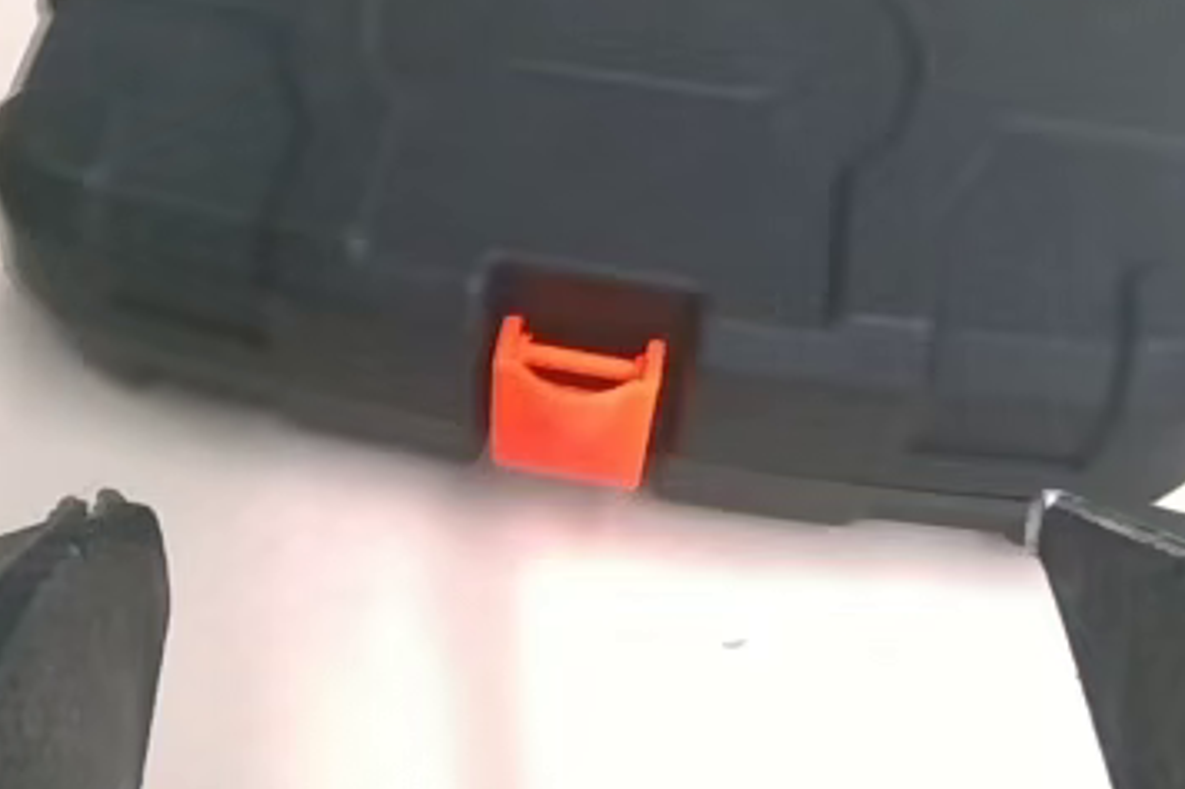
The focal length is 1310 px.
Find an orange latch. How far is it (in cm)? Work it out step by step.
Pixel: (570, 407)
Opposite edges: (494, 389), (655, 416)
Apparent size = √((655 - 494)² + (416 - 389)²) = 163 px
True size ≈ 2.8 cm
Distance = focal length · true size / apparent size = 1310 · 2.8 / 163 = 22.5 cm
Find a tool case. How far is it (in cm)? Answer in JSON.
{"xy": [713, 181], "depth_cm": 22.8}
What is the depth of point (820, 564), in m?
0.26
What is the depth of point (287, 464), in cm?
26.6
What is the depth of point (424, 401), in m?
0.24
